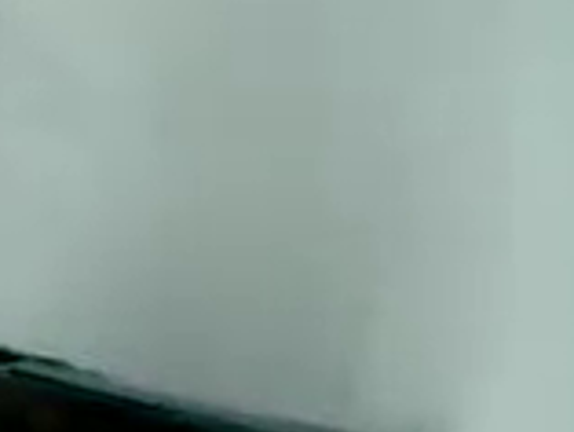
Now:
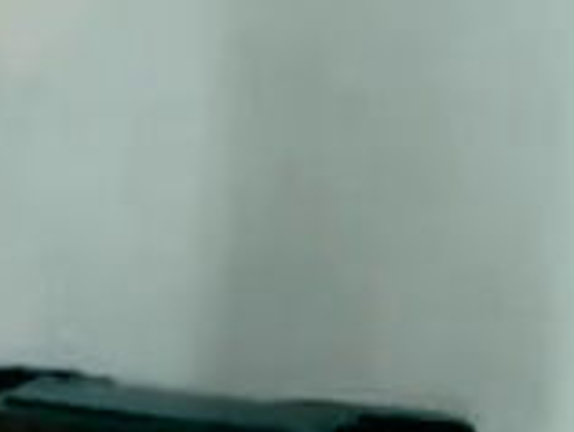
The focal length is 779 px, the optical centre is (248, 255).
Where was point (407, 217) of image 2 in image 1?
[408, 263]
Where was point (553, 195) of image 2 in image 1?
[541, 263]
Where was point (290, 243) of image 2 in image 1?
[295, 270]
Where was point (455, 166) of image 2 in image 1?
[457, 224]
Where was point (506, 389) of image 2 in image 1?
out of view
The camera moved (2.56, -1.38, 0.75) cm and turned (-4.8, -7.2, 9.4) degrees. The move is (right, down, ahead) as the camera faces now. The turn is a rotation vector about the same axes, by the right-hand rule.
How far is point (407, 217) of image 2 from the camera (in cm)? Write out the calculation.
Same point in image 1: (408, 263)
Lens distortion: small
Without the rotation = (408, 263) rotated by (4.8, 7.2, -9.4) degrees = (507, 161)
Shift in x = 507 - 407 = 100 px
Pixels from centre = 507 - 248 = 259 px
Depth = (focal length * move right - pixels from centre * move ahead) / shift = (779 * 2.56 - 259 * 0.75) / 100 = (1994.24 - 194.25) / 100 = 1799.99 / 100 = 18.0 cm
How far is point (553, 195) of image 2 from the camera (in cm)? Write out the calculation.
Same point in image 1: (541, 263)
Lens distortion: too large to triangulate
Depth ≈ 17.1 cm
